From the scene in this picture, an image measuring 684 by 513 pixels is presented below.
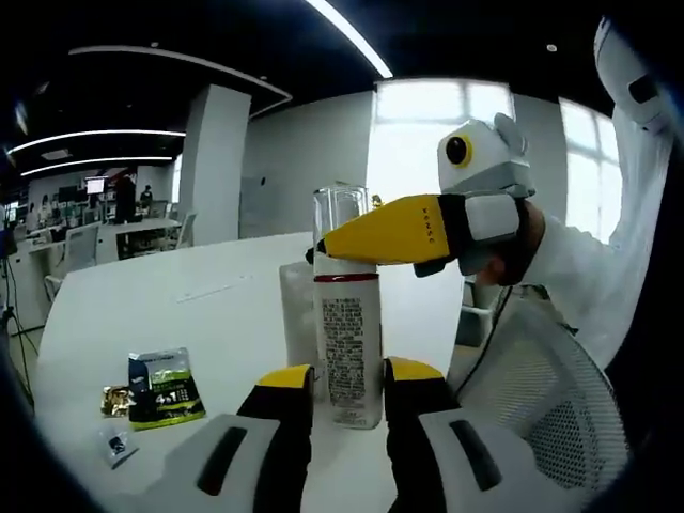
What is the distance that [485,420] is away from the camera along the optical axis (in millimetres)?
49

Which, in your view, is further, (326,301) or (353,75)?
(353,75)

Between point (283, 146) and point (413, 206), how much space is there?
366.4 centimetres

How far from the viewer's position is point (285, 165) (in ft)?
10.436

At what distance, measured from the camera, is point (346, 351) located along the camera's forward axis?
9.0 centimetres

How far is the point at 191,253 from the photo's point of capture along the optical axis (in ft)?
2.814

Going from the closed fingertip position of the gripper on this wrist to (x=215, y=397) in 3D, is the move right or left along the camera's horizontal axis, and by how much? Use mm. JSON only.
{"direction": "left", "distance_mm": 172}

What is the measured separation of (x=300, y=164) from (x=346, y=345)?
3.337m

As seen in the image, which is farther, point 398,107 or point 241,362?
point 398,107

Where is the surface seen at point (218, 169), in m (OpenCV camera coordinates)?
(-1.749, -1.184, 2.561)

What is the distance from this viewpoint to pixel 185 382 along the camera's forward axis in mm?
223

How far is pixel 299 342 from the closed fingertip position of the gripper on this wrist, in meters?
0.114

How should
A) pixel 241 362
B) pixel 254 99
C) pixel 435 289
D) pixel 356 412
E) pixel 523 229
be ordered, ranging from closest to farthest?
pixel 356 412
pixel 523 229
pixel 241 362
pixel 435 289
pixel 254 99

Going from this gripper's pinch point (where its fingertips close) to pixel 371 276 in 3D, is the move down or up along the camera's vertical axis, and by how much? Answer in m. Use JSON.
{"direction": "up", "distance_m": 0.042}

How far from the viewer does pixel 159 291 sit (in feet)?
1.538

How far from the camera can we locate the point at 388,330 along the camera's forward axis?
44.6cm

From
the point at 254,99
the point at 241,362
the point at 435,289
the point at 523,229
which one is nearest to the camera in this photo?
the point at 523,229

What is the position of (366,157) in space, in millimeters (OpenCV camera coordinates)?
(234, -1228, 2626)

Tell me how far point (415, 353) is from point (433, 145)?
2539mm

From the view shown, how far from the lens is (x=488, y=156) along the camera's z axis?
0.126 m

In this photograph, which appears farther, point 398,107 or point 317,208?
point 398,107

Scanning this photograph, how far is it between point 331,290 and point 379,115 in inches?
119.57

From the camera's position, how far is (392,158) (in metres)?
2.520

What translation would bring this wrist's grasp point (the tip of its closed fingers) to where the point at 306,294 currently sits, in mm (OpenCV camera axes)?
(-38, -13, 95)

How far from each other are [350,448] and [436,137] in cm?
278.4

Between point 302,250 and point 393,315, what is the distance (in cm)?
69.1

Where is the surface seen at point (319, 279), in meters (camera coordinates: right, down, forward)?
(-0.012, 0.010, 0.093)
